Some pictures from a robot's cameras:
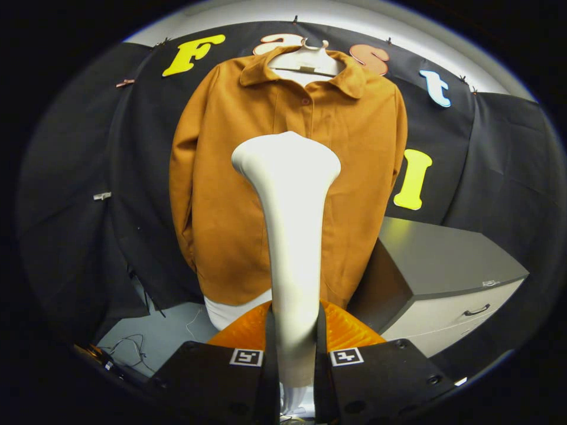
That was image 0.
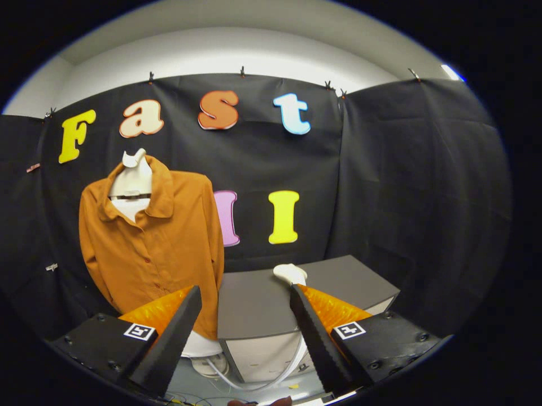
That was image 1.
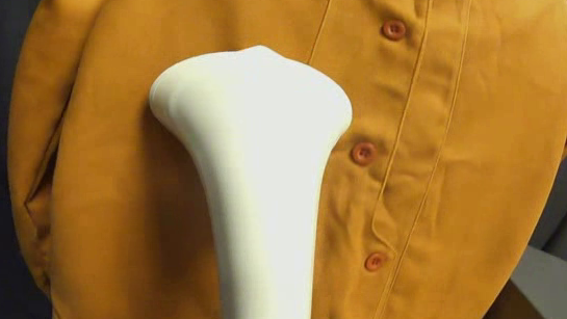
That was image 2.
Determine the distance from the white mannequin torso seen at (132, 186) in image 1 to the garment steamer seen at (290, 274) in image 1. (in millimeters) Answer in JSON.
{"estimate_mm": 520}

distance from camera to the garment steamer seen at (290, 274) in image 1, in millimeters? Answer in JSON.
{"estimate_mm": 511}

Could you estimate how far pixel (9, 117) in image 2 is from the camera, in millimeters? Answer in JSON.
{"estimate_mm": 181}

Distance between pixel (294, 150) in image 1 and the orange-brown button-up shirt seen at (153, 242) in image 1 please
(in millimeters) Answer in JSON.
{"estimate_mm": 794}

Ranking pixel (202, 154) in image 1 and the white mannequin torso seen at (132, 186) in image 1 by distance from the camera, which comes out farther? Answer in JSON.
{"estimate": "pixel (202, 154) in image 1"}

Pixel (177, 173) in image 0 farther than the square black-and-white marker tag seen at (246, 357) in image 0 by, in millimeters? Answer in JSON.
{"estimate_mm": 246}

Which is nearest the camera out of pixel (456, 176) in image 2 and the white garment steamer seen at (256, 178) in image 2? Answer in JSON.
{"estimate": "white garment steamer seen at (256, 178) in image 2"}

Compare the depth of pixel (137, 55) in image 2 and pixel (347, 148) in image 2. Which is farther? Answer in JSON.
{"estimate": "pixel (347, 148) in image 2"}

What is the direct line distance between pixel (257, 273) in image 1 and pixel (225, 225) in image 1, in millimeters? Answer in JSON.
{"estimate_mm": 364}

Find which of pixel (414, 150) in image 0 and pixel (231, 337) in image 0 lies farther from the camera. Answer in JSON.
{"estimate": "pixel (414, 150) in image 0"}

